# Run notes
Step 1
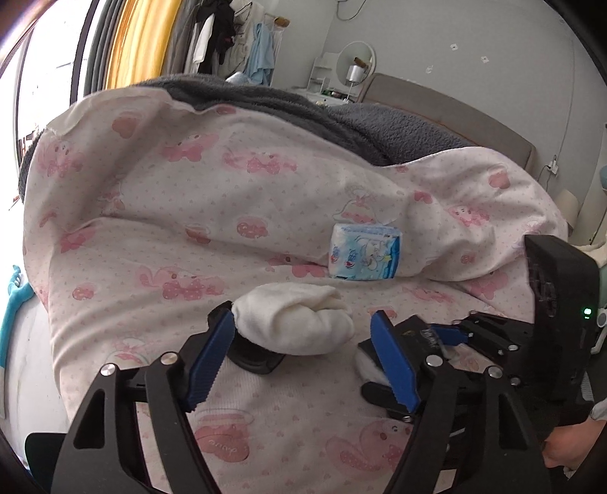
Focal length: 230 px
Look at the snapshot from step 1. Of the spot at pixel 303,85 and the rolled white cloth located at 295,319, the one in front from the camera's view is the rolled white cloth located at 295,319.
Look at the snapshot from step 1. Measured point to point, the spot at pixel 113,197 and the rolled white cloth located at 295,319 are 0.237m apart.
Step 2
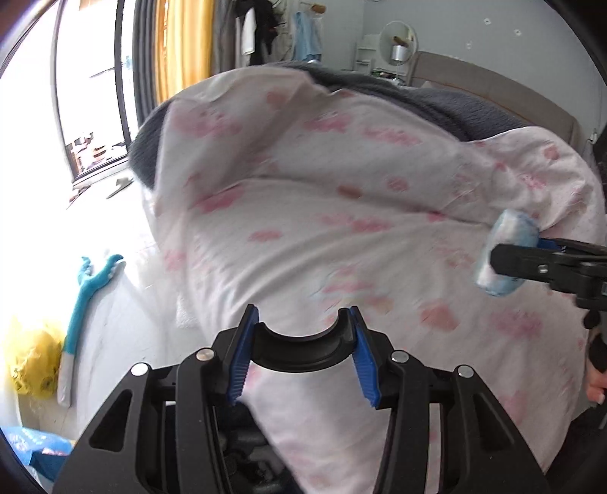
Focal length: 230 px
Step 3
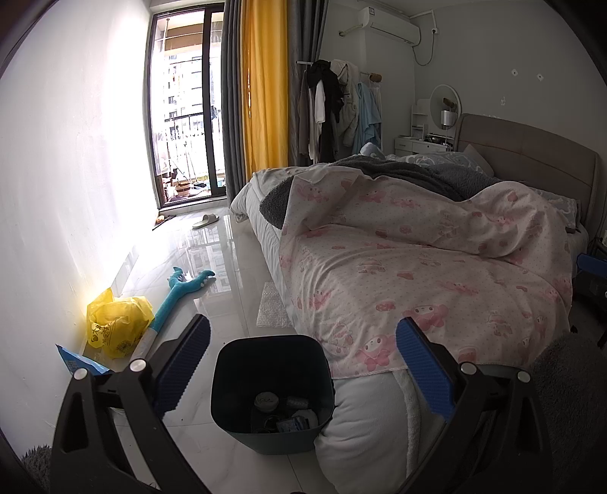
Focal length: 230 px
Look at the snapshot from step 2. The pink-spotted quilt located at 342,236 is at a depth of 0.212m.
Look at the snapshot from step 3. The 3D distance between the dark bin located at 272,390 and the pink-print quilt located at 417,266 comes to 0.507m.
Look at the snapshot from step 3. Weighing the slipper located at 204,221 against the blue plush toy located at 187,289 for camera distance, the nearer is the blue plush toy.
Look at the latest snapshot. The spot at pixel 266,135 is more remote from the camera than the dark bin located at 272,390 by 1.311m.
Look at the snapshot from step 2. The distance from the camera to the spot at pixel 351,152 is 0.263m.
